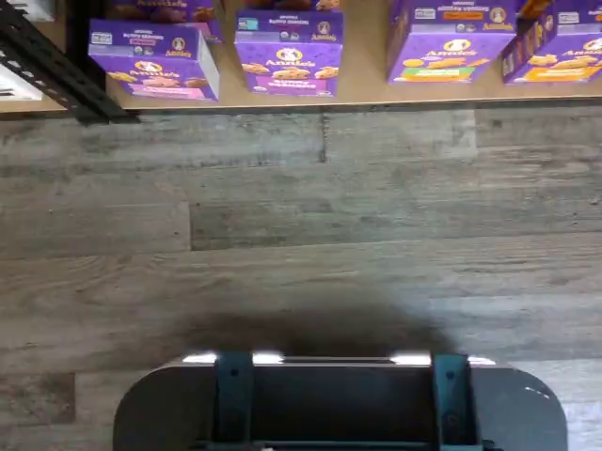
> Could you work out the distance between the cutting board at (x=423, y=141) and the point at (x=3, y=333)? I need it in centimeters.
This photo doesn't show any cutting board.
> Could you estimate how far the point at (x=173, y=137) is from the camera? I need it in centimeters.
It's 99 centimetres away.
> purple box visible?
yes
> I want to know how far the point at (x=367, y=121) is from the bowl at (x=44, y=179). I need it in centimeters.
This photo doesn't show any bowl.
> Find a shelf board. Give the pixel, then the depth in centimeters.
(x=366, y=92), 93 centimetres
